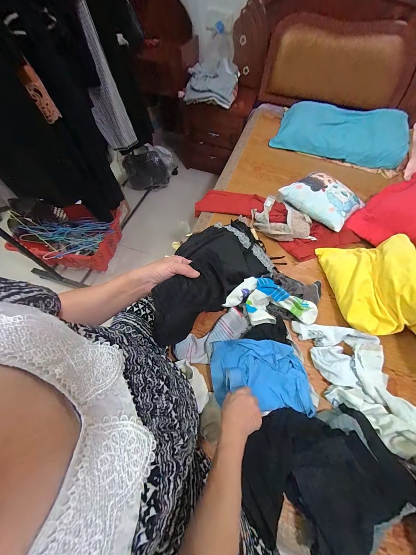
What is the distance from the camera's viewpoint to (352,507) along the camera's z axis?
426 millimetres

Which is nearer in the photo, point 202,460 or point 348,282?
point 202,460

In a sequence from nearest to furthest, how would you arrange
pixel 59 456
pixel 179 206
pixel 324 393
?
pixel 59 456 → pixel 324 393 → pixel 179 206

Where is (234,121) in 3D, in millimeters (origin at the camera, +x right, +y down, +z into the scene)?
(179, -1035, 1348)

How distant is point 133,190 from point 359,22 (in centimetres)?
160.5

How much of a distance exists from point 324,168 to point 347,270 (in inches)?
28.14

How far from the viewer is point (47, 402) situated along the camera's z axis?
0.174 metres

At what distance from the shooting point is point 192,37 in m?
1.340

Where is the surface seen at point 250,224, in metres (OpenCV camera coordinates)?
(0.186, -0.232, 0.884)

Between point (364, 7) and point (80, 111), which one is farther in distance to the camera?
point (364, 7)

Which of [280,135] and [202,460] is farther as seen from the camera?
[280,135]

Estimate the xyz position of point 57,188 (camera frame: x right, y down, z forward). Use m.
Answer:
(-0.768, -0.456, 1.037)

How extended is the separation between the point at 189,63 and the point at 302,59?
0.704 m

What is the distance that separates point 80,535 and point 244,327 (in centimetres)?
53.3

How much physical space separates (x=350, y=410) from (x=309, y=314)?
10.39 inches

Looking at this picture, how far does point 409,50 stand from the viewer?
107.4 centimetres

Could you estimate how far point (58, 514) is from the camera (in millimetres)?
142

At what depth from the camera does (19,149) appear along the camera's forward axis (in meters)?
0.847

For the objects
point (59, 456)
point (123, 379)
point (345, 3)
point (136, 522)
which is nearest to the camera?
point (59, 456)

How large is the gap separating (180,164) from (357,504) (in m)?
1.930

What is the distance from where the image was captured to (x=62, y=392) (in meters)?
0.186

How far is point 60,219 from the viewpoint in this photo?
1193 millimetres

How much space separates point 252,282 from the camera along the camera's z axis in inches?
26.55
